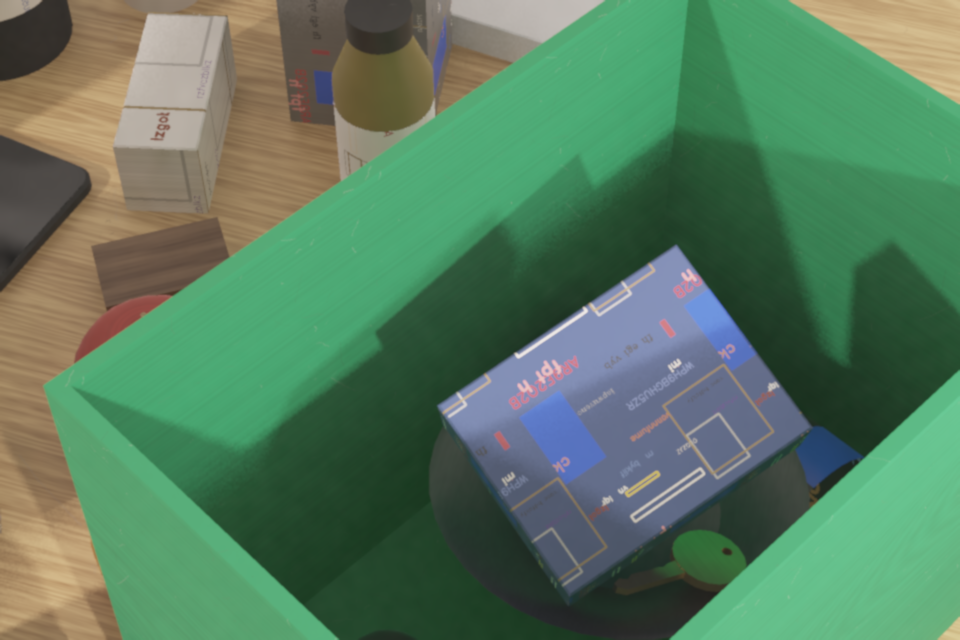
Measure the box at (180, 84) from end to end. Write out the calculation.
True span: about 10.5 cm
Opposite edges: (154, 210), (196, 14)
Apparent span = sqrt((196 - 154)^2 + (210 - 14)^2) = 200 px
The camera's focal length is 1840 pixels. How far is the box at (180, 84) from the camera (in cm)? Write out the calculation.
Depth = focal length * true span / apparent span = 1840 * 10.5 / 200 = 96.6 cm
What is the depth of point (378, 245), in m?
0.65
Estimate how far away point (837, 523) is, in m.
0.54
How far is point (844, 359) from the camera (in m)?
0.77
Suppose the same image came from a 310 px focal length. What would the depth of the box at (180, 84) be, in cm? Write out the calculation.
Depth = focal length * true span / apparent span = 310 * 10.5 / 200 = 16.3 cm
